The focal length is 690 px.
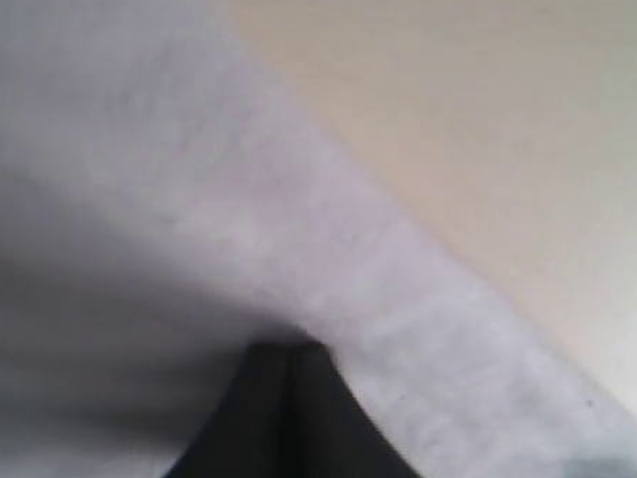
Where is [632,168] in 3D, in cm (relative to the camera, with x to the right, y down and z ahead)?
(4.7, -1.1, 10.7)

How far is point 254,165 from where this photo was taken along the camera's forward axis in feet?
0.317

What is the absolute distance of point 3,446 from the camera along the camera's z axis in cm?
10.5

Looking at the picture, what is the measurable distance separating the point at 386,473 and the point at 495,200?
4.4cm

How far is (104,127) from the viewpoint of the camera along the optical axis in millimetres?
91

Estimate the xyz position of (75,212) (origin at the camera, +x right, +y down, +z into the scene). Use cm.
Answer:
(-3.3, -0.4, 9.4)

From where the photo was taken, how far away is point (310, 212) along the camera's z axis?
0.101 m

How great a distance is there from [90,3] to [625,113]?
0.249 ft

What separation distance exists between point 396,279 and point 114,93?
0.163 feet

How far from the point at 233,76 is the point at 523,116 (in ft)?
0.137

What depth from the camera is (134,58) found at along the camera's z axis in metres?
0.088

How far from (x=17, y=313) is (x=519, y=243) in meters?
0.075

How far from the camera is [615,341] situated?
0.388 ft

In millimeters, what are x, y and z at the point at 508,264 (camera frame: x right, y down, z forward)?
(29, 4, 110)

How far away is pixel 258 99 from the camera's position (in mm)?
93

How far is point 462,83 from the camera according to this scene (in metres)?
0.097

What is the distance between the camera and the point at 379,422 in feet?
0.386

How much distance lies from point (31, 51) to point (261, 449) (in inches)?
2.24
